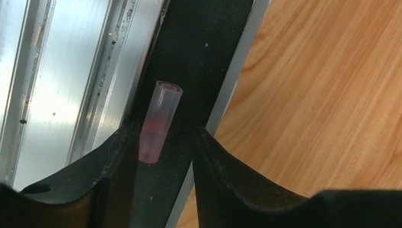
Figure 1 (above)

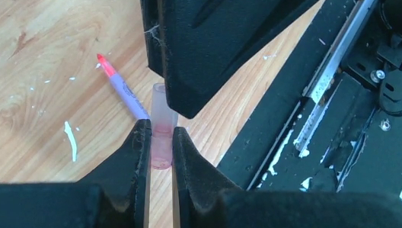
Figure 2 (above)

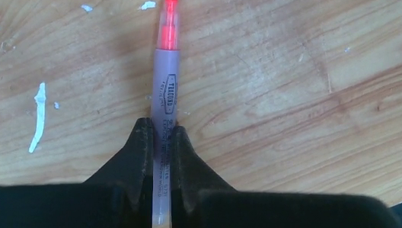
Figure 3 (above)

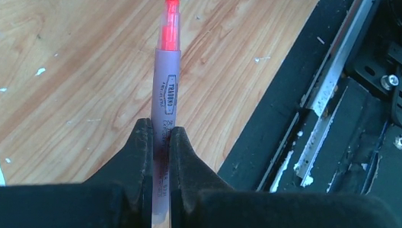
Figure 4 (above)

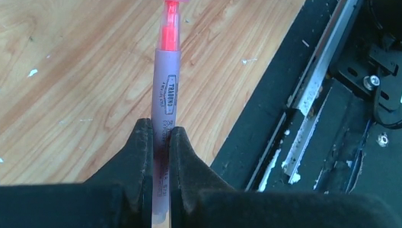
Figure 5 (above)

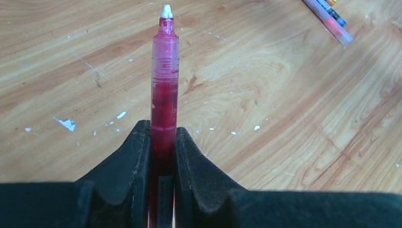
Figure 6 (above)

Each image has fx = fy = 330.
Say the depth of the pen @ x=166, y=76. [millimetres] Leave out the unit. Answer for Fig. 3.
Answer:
137
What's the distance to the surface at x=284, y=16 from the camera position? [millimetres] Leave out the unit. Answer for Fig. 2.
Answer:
110
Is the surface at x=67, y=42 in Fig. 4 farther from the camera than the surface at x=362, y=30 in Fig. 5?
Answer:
No
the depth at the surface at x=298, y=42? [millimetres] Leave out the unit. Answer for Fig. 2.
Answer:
378
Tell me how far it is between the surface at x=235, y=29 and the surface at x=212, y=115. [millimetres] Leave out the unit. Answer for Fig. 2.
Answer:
194
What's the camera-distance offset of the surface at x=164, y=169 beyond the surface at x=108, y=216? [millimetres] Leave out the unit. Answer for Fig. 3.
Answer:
106
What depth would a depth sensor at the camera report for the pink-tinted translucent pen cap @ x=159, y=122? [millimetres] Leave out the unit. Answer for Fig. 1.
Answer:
153
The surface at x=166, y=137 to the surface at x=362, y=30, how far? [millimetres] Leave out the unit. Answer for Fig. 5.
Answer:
272
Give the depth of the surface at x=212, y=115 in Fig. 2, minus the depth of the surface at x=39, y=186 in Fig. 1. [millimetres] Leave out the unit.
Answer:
229
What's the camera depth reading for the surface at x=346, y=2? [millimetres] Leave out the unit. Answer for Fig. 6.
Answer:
466
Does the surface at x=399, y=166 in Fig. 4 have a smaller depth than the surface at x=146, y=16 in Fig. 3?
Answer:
No
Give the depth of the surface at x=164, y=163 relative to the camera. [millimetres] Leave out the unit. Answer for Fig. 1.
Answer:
168
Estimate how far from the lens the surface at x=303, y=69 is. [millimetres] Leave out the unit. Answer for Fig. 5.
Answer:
327
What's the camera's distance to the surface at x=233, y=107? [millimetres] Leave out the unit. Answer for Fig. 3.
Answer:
154
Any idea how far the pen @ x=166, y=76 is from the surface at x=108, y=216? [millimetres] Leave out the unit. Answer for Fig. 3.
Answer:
103
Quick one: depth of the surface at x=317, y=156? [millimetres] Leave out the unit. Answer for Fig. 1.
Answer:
159
